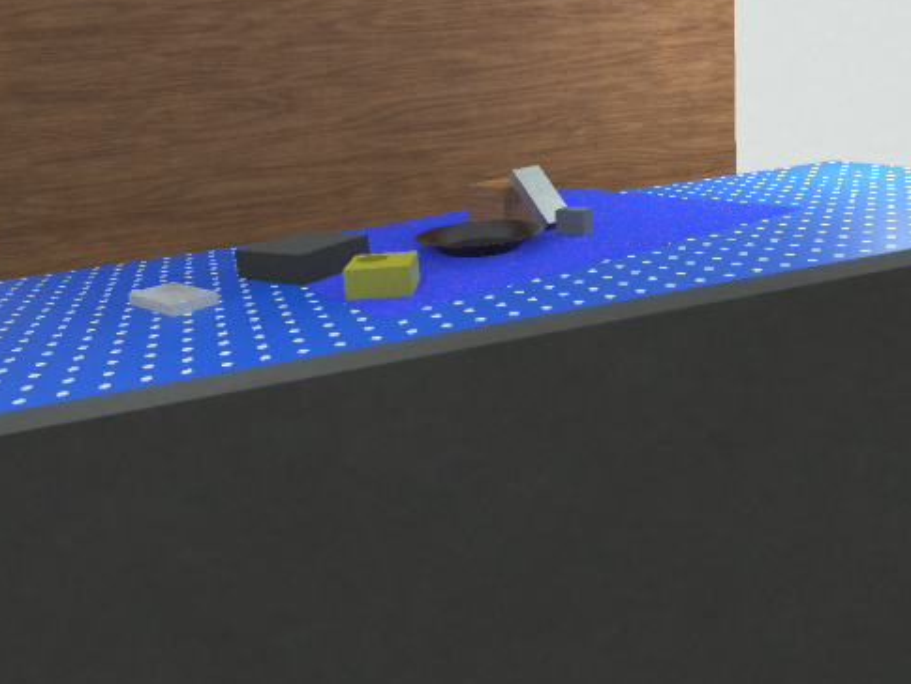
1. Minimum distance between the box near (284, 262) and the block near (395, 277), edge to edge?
5.1 cm
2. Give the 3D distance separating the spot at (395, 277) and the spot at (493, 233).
24.7 cm
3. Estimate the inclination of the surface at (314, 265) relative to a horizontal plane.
90°
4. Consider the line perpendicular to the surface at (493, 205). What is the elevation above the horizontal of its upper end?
0°
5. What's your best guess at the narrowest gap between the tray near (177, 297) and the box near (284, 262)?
6.8 cm
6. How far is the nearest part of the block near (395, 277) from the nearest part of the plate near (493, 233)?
6.3 cm
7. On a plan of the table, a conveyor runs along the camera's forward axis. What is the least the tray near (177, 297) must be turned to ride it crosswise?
44°
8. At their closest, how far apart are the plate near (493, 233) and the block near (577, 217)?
2.5 cm
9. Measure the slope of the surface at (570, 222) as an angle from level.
90°
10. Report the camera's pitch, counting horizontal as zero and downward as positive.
18°
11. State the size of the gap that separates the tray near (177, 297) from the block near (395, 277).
13.0 cm
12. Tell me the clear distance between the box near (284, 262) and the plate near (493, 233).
5.2 cm
